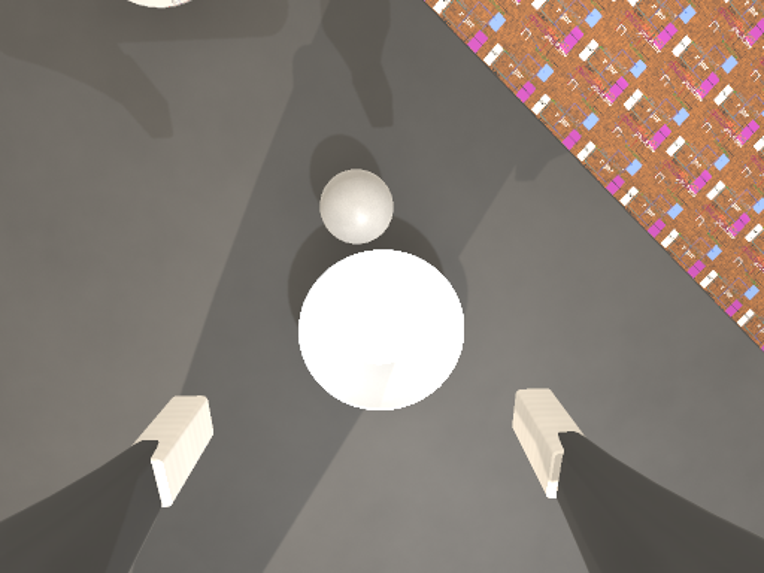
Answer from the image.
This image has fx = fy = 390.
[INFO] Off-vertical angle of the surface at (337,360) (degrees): 37
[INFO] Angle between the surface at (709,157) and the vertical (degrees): 90
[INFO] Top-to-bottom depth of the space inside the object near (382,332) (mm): 27
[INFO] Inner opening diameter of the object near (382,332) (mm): 99
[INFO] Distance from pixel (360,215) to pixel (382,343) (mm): 95
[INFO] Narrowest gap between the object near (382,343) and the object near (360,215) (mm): 6
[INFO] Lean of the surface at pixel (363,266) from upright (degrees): 36
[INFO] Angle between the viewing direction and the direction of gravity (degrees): 10
